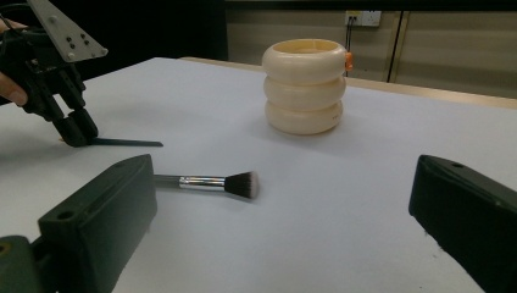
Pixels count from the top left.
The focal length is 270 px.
Discarding the one that sits higher in the picture, which of the silver ferrule at pixel (190, 182) or the cream ribbed cup at pixel (303, 62) is kept?
(a) the cream ribbed cup
(b) the silver ferrule
Answer:
b
Mirror the photo across its vertical centre line. From the silver ferrule at pixel (190, 182), which way is the cream ribbed cup at pixel (303, 62) now, right or left?
(a) right
(b) left
Answer:
b
If the robot must leave behind whichever item appears nearer the bottom of the photo, which of the cream ribbed cup at pixel (303, 62) or the brush at pixel (239, 184) does it take?
(a) the cream ribbed cup
(b) the brush
Answer:
a
To slide the cream ribbed cup at pixel (303, 62) away from the silver ferrule at pixel (190, 182), which way should I push it, left or right, from the camera's view?
(a) right
(b) left
Answer:
a
